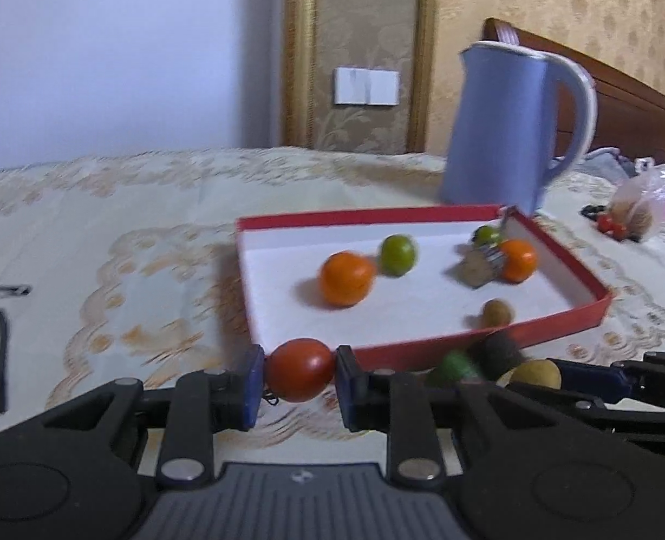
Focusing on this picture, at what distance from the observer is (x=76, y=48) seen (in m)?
0.682

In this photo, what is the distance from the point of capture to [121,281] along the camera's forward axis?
0.323 meters

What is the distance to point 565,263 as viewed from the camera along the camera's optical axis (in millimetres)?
368

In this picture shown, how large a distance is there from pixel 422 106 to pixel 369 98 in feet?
0.520

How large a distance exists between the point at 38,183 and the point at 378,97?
789mm

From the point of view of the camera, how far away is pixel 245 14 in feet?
2.638

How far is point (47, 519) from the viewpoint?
41mm

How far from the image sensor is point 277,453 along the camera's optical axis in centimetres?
20.4

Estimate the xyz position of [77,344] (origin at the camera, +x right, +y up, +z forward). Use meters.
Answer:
(-0.186, -0.057, 0.251)

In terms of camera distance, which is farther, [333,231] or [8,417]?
[333,231]

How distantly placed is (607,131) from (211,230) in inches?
63.26

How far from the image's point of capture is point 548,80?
0.417 meters

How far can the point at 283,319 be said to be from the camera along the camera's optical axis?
0.990ft

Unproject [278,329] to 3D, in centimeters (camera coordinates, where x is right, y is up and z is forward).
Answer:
(-3.9, -4.4, 29.2)

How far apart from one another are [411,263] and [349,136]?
0.702 m

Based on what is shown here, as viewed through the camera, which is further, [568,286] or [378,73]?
[378,73]

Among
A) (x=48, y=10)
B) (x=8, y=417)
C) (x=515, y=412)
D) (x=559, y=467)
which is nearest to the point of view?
(x=559, y=467)
